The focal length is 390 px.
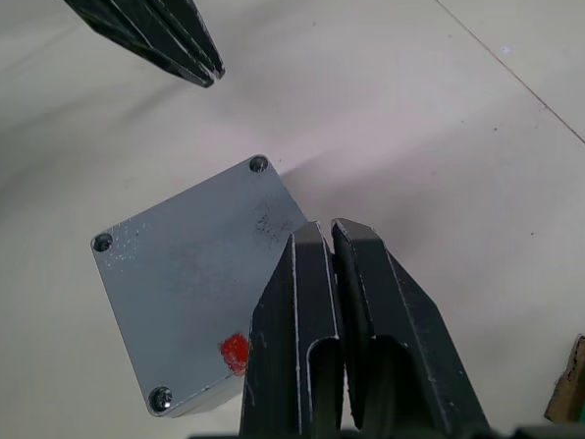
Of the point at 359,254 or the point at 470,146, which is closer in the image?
the point at 359,254

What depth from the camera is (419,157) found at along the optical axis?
0.207 metres

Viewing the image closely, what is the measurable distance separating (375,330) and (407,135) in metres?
0.175

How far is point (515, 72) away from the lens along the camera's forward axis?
22.8 cm

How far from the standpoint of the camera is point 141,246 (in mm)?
135

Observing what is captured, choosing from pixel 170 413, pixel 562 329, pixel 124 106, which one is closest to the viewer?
pixel 170 413

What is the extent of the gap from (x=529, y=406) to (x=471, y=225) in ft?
0.265

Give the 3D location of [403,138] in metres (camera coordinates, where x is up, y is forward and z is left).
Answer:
(0.045, 0.214, -0.062)

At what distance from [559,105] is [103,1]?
23.1 cm

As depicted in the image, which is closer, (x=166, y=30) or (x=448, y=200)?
(x=166, y=30)

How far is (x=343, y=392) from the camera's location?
0.063 metres

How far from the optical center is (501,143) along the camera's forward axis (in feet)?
0.678

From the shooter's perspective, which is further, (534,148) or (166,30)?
(534,148)

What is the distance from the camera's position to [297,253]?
0.250ft

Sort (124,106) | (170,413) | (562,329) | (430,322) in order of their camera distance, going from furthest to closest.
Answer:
(124,106)
(562,329)
(170,413)
(430,322)

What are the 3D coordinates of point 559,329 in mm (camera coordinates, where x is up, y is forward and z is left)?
(-47, 161, -115)

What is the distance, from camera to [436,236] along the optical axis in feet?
0.609

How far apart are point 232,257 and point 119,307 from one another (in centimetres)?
4.0

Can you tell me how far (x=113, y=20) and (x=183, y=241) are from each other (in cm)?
7.4

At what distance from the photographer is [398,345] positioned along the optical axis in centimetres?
6.0

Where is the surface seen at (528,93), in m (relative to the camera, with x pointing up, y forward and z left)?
(0.073, 0.220, -0.138)

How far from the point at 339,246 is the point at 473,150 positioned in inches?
6.25

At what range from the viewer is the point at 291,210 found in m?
0.141
